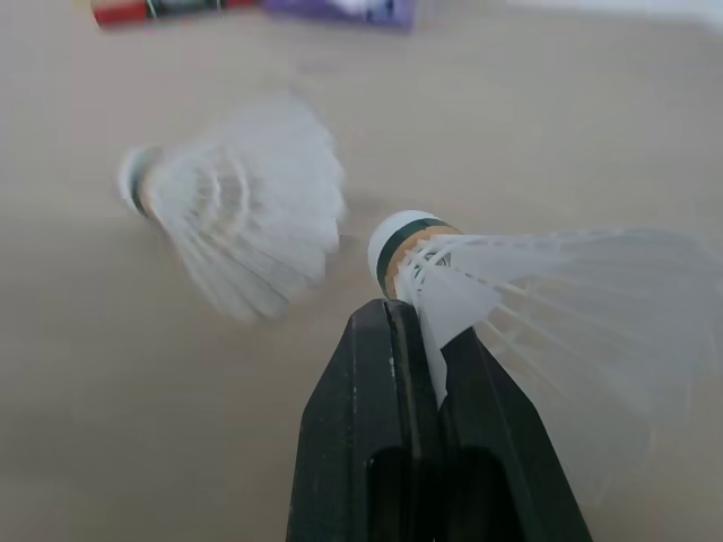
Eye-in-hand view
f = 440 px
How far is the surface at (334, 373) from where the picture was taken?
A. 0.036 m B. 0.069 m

B

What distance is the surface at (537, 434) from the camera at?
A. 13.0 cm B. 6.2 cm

B

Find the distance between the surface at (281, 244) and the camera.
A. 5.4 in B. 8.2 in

A

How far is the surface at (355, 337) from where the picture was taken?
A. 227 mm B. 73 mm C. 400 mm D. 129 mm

B

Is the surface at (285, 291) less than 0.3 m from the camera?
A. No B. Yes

B

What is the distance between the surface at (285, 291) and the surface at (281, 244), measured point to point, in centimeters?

1.5 cm

